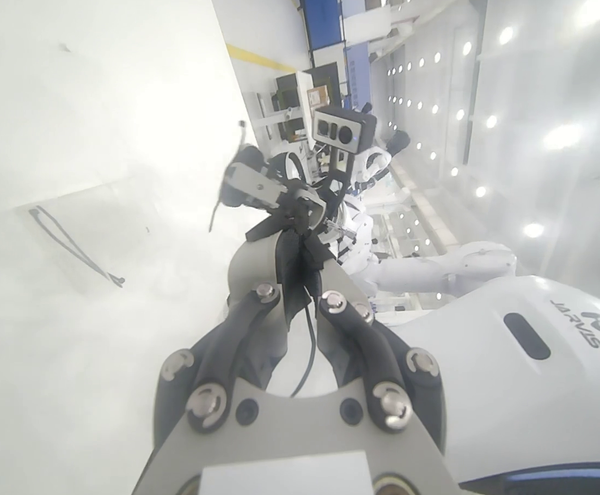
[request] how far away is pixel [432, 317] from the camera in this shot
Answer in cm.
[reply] About 43.6 centimeters from the camera.
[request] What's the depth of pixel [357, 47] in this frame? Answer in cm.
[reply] 534.5 centimeters.
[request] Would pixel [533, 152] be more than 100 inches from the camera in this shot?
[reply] Yes
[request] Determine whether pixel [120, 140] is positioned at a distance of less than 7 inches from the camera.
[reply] No
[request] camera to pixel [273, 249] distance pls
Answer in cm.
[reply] Estimated at 11.5 centimeters.
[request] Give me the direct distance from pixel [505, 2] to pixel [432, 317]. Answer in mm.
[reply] It's about 6467 millimeters.
